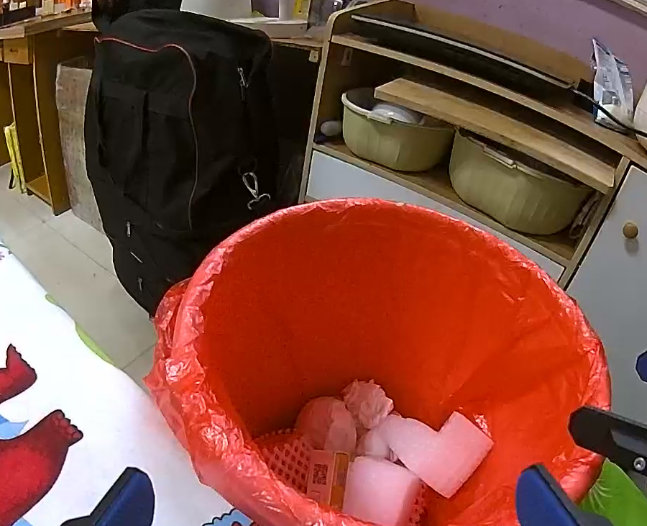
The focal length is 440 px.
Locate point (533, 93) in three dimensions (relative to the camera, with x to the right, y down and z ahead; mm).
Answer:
(297, -260, 561)

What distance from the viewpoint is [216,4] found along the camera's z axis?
0.816m

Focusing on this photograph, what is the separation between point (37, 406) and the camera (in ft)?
0.655

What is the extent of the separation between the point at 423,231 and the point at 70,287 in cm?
116.0

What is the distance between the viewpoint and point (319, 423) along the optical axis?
41.0 centimetres

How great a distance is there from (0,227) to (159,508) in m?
1.679

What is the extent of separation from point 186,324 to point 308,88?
675mm

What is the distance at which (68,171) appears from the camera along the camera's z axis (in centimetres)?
132.3

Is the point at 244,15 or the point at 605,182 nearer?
the point at 605,182

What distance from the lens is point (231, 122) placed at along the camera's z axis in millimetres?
723

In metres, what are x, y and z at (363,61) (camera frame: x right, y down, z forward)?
(0.069, -0.373, 0.752)

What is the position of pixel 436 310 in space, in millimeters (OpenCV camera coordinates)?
(95, 39, 365)

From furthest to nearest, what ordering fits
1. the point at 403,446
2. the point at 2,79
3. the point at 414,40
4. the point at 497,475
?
the point at 2,79 > the point at 414,40 > the point at 403,446 > the point at 497,475

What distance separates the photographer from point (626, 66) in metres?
0.600

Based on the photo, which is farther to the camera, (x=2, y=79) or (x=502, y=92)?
(x=2, y=79)

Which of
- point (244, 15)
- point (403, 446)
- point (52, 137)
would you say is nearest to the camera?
point (403, 446)

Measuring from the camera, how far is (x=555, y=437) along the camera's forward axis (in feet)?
0.786

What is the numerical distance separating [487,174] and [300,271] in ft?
1.329

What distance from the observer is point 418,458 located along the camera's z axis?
0.321 meters

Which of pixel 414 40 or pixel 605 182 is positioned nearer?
pixel 605 182

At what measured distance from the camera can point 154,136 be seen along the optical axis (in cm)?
73.8

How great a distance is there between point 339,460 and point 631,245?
0.494 meters
